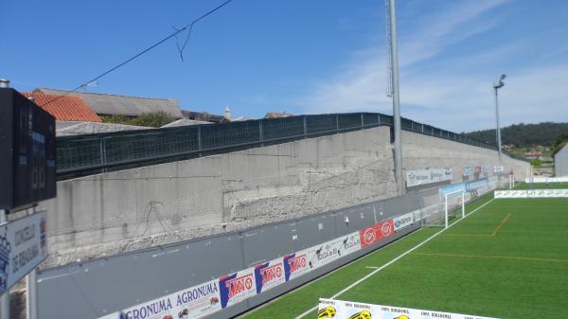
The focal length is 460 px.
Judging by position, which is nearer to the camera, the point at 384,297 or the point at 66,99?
the point at 384,297

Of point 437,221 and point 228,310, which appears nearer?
point 228,310

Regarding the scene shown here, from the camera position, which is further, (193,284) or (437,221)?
(437,221)

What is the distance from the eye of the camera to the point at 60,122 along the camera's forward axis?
15125 mm

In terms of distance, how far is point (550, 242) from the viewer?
61.4ft

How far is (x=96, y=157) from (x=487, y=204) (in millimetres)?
32937

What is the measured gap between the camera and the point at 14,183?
4.65 meters

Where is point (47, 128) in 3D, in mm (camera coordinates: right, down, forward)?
(-3191, -422, 6188)

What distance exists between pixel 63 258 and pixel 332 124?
1417 cm

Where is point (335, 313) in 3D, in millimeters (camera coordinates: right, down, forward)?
(847, 2534, 7520)

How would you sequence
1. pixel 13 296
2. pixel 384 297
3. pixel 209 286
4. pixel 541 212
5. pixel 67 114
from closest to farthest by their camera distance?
pixel 13 296
pixel 209 286
pixel 384 297
pixel 67 114
pixel 541 212

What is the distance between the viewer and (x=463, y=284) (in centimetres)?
1240

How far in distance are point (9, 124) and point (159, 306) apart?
4.75 metres

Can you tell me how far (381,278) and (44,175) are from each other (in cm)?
995

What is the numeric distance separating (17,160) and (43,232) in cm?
162

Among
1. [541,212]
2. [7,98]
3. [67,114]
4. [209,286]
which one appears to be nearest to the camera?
[7,98]

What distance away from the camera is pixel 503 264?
1489cm

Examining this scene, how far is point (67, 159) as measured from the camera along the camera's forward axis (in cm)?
1015

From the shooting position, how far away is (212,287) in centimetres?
959

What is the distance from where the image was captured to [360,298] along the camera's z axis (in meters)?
11.3

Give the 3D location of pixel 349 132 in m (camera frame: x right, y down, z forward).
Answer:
(3.28, -1.37, 22.81)

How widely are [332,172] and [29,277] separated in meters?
15.7

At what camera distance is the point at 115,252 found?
10.8 metres
